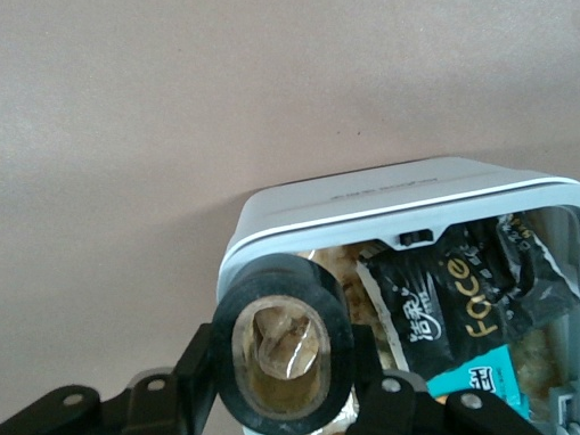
measured depth of the black packet near (474,303) (cm) = 16.4
measured depth of the dark tape roll near (282,343) (cm) = 15.3
measured depth of point (103,281) (cm) = 27.7
measured depth of point (474,173) (cm) = 18.8
measured depth of point (210,216) (cm) = 27.0
